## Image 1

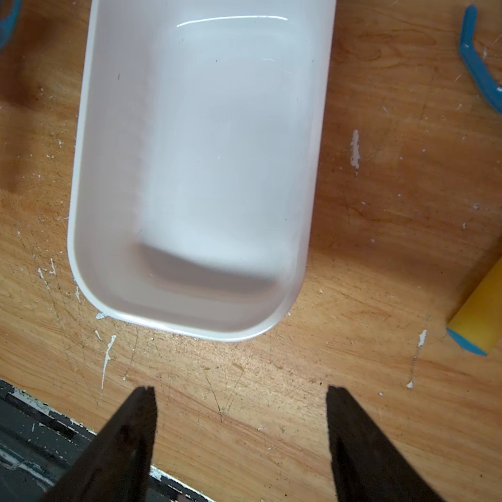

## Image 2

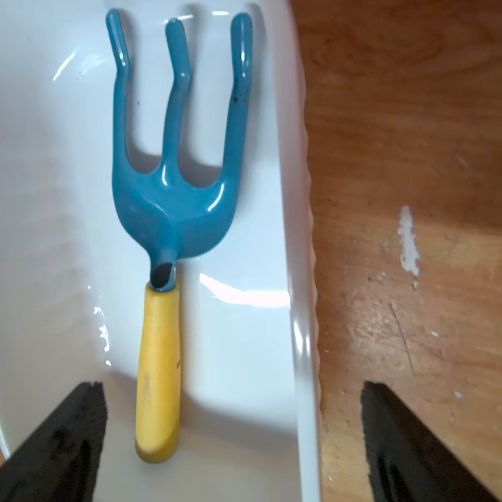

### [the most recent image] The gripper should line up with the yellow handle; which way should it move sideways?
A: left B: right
A: left

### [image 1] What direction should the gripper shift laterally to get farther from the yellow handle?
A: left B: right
A: left

